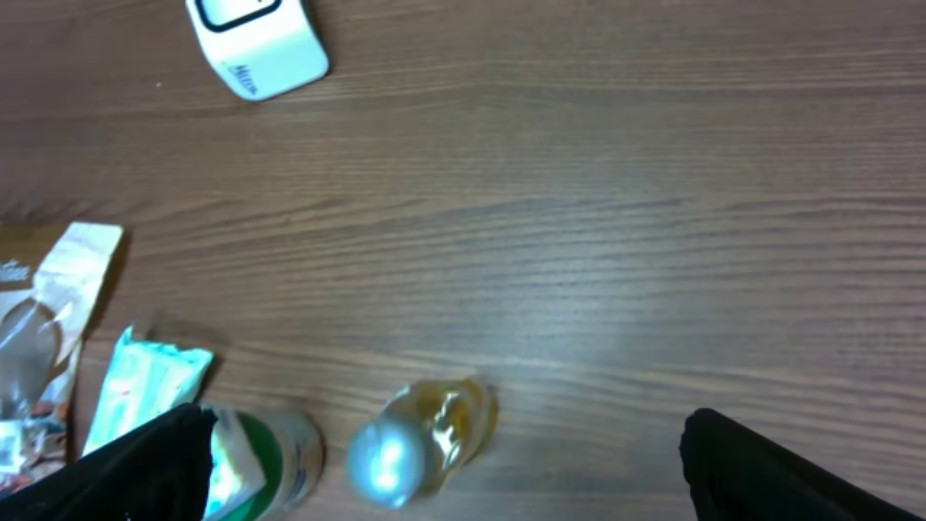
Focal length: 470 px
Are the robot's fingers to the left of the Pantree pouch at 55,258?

no

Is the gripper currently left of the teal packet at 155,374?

no

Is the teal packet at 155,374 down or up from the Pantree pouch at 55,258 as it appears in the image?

down

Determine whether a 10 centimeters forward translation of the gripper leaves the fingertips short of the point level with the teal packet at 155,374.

yes

